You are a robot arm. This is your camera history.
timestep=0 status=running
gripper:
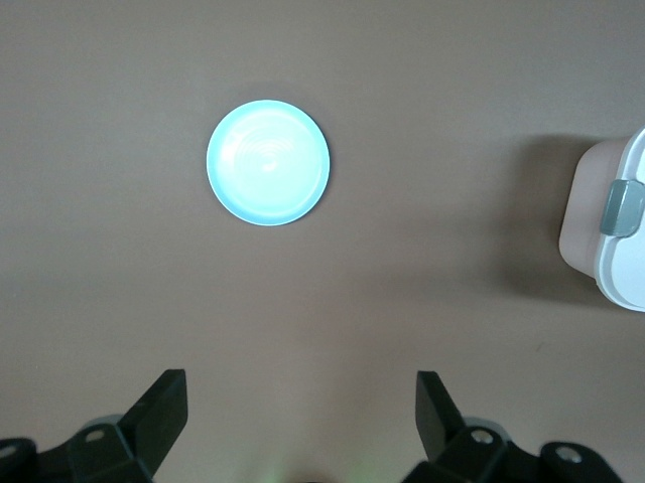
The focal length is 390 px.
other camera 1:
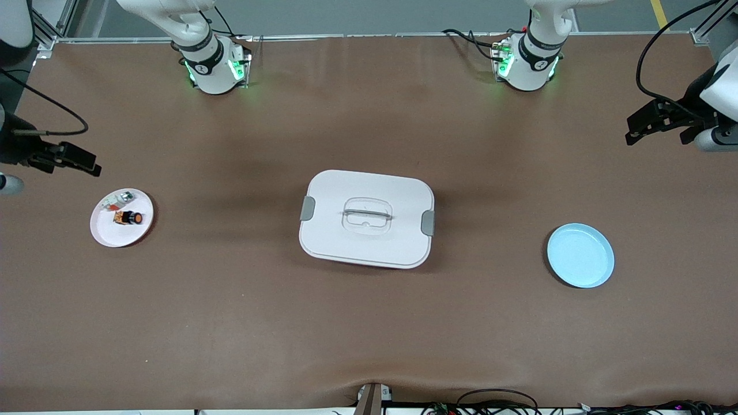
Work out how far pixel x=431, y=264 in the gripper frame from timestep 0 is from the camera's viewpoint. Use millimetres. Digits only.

623

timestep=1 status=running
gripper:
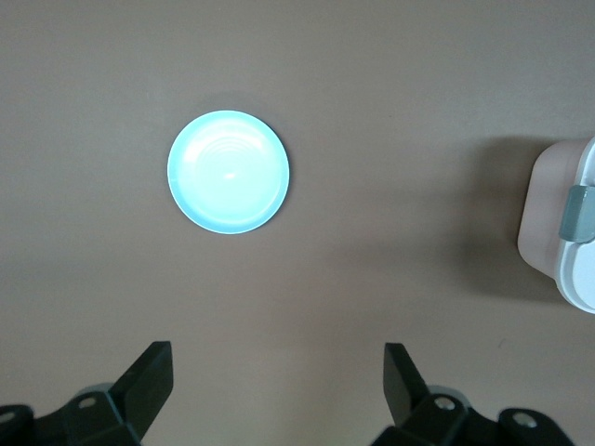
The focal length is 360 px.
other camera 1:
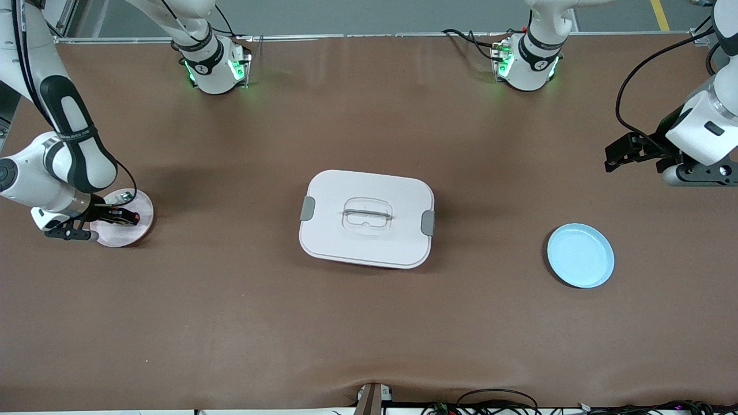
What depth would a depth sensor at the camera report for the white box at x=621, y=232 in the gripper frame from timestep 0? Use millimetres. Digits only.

450

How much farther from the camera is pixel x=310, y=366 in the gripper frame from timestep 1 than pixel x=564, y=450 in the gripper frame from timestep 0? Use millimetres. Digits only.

521

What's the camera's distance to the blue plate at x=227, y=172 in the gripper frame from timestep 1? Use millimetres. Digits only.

555

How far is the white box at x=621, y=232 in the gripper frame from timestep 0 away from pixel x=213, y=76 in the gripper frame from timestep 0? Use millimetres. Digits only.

580

